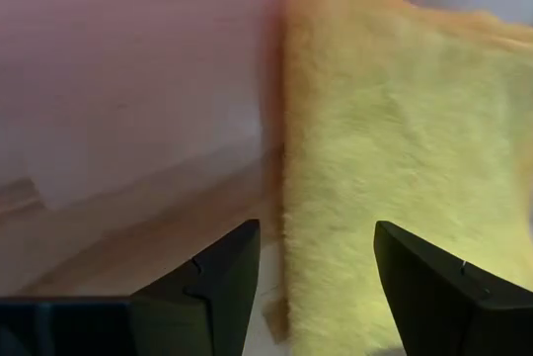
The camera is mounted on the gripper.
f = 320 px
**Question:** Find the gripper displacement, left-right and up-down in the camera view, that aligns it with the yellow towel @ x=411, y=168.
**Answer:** I'd say 0.048 metres to the right and 0.007 metres up.

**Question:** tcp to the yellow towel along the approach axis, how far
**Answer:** 0.055 metres.

